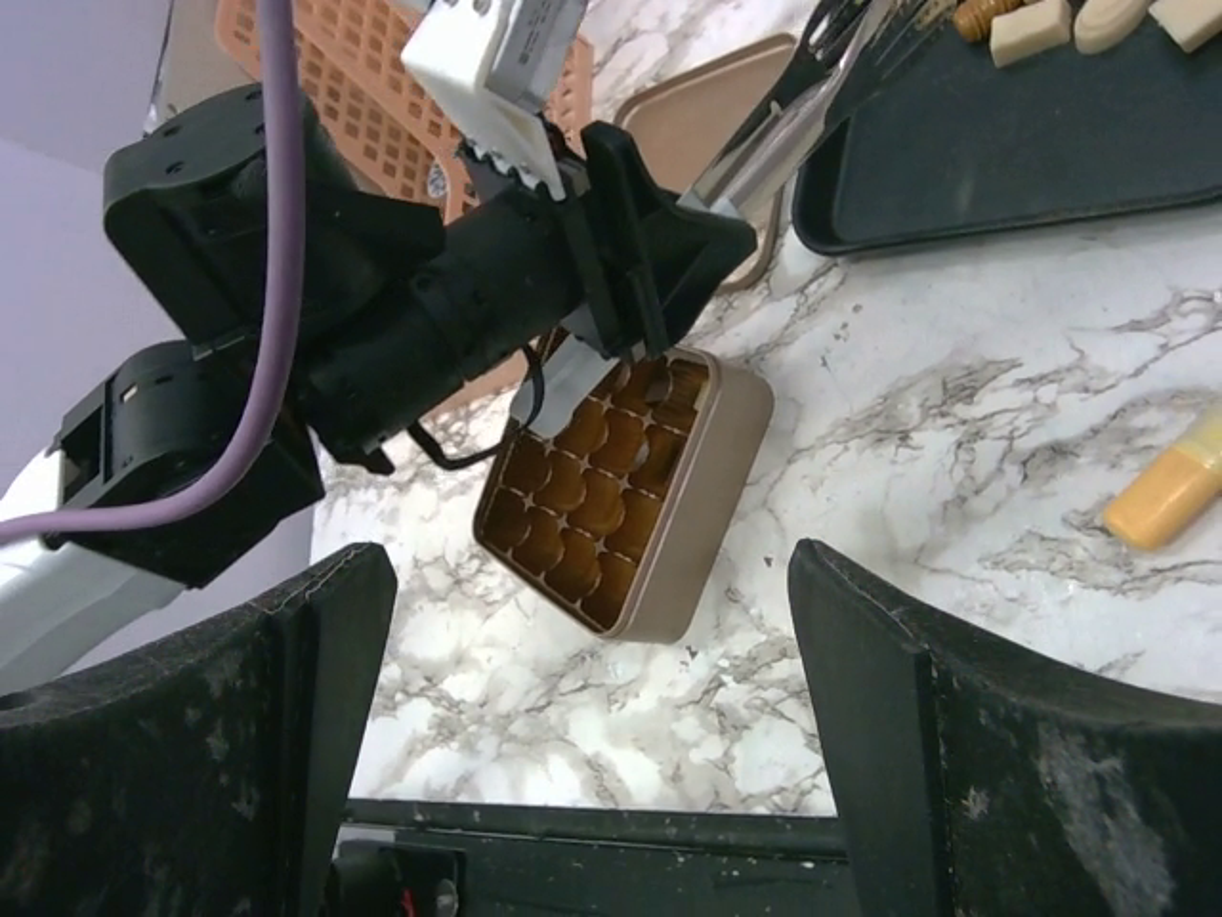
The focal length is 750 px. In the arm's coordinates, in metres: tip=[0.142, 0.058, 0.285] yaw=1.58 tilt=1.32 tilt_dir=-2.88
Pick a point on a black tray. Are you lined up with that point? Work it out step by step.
Black tray: at (969, 148)
Spot straight below the gripper: (1051, 650)
Error right in the image ≈ 0.013 m (measured in the arm's xy plane; from this camera angle, the point appears left of the landing spot)
Error up in the image ≈ 0.267 m
Image right, in the arm's axes = (cos(yaw), sin(yaw)) = (cos(1.58), sin(1.58)) = (-0.009, 1.000)
Image up, in the arm's axes = (-sin(yaw), cos(yaw)) = (-1.000, -0.009)
Move = error right * image right + error up * image up = 0.013 * (-0.009, 1.000) + 0.267 * (-1.000, -0.009) = (-0.267, 0.011) m
Target = tip + move = (0.142, 0.058) + (-0.267, 0.011) = (-0.125, 0.069) m
Distance to move = sqrt((-0.267)^2 + 0.011^2) = 0.267 m
Lined up (within 0.02 m)? 0.267 >= 0.02, so no
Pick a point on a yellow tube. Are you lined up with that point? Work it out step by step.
Yellow tube: at (1173, 491)
Spot straight below the gripper: (1051, 650)
Error right in the image ≈ 0.062 m
Error up in the image ≈ 0.055 m
Image right, in the arm's axes = (cos(yaw), sin(yaw)) = (cos(1.58), sin(1.58)) = (-0.009, 1.000)
Image up, in the arm's axes = (-sin(yaw), cos(yaw)) = (-1.000, -0.009)
Move = error right * image right + error up * image up = 0.062 * (-0.009, 1.000) + 0.055 * (-1.000, -0.009) = (-0.056, 0.062) m
Target = tip + move = (0.142, 0.058) + (-0.056, 0.062) = (0.086, 0.120) m
Distance to move = sqrt((-0.056)^2 + 0.062^2) = 0.084 m
Lined up (within 0.02 m)? 0.084 >= 0.02, so no
